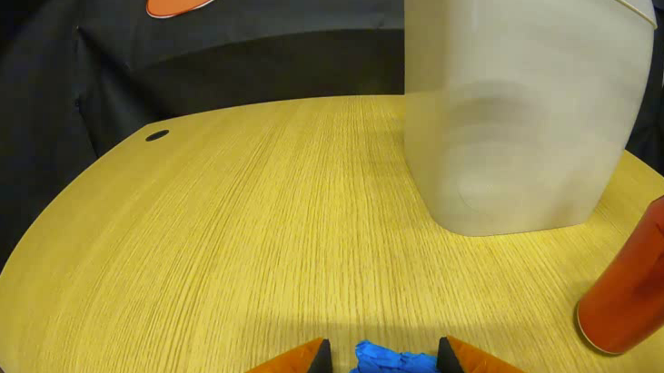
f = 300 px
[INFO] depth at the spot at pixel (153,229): 27 centimetres
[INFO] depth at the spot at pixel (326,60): 57 centimetres
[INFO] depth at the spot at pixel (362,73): 59 centimetres
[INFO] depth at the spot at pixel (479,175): 19 centimetres
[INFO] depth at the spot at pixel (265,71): 59 centimetres
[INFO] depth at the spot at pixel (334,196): 28 centimetres
